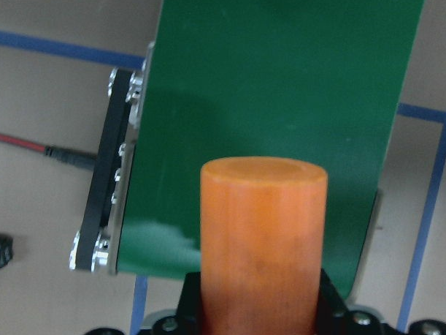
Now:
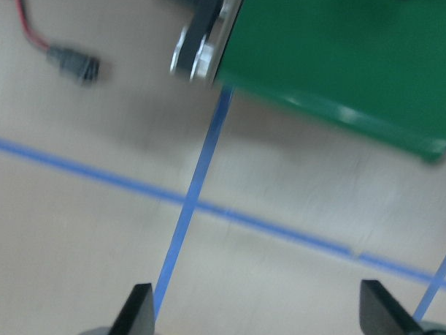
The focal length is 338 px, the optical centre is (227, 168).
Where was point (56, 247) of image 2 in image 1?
out of view
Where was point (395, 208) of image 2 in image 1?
hidden
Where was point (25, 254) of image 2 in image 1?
out of view
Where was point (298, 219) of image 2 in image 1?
hidden
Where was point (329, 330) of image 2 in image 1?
out of view
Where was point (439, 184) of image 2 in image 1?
[374, 256]
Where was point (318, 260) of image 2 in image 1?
out of view
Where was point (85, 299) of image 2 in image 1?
out of view
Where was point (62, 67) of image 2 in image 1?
out of view
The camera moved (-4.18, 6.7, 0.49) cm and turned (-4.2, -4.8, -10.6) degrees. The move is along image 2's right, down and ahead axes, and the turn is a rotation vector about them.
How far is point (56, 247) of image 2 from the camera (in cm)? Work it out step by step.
In image 1: out of view, so can't triangulate
Depth by eye ~ 30.8 cm
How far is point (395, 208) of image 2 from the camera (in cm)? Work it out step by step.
In image 1: hidden, so can't triangulate
Depth by eye ~ 29.5 cm
